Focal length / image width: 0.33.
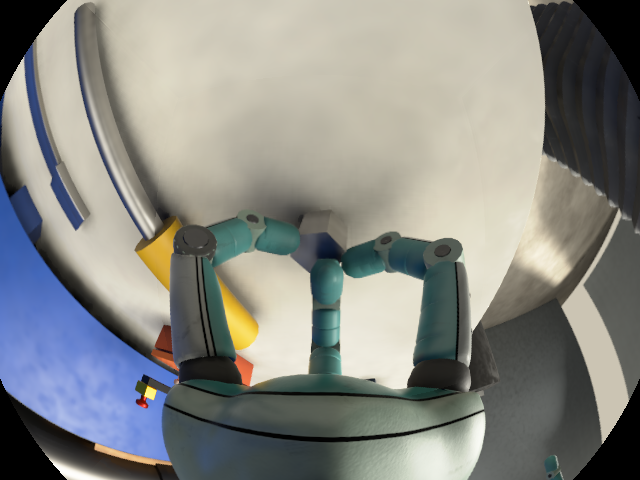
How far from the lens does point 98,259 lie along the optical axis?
19.5 cm

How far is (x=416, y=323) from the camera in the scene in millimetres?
223

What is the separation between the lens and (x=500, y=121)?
0.265ft

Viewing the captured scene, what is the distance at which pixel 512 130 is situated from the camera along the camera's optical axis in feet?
0.268

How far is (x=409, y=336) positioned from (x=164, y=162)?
324 mm

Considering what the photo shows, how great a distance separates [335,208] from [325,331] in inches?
2.97

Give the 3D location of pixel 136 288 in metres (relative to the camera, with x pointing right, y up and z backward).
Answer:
(-0.276, -0.073, -0.226)

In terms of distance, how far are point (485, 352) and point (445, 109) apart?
1.556 m

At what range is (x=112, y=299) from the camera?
0.925 feet

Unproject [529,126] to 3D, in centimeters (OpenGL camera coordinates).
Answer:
(14.2, 7.7, -7.6)

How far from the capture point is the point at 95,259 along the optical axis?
0.197 meters

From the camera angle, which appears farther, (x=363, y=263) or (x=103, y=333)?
(x=103, y=333)

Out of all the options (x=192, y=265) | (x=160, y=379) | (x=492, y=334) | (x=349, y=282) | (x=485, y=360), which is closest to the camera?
(x=192, y=265)

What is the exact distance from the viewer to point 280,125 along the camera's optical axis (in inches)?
3.91

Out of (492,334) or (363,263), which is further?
(492,334)

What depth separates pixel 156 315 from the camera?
0.903ft

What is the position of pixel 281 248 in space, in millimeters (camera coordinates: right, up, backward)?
(-20, -4, -108)

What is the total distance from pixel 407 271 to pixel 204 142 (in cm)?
13.3

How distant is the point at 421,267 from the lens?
0.265 ft

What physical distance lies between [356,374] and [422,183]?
0.405 meters

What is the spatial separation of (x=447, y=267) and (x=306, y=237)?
73mm

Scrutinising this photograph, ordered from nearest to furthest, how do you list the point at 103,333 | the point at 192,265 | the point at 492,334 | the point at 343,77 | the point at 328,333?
1. the point at 192,265
2. the point at 343,77
3. the point at 328,333
4. the point at 103,333
5. the point at 492,334

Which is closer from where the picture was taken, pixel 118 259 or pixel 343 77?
pixel 343 77
